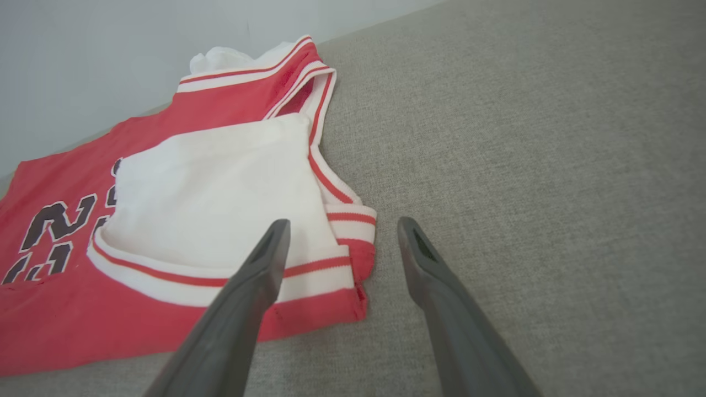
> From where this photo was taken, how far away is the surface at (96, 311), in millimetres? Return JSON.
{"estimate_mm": 145}
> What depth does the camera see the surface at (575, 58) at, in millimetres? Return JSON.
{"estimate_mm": 158}
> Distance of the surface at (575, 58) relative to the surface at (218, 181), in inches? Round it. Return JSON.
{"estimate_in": 9}
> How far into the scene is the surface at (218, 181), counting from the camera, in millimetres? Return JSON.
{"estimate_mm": 164}
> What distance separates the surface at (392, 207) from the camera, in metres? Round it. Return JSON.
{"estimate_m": 0.14}
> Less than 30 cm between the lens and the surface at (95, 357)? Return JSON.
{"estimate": true}
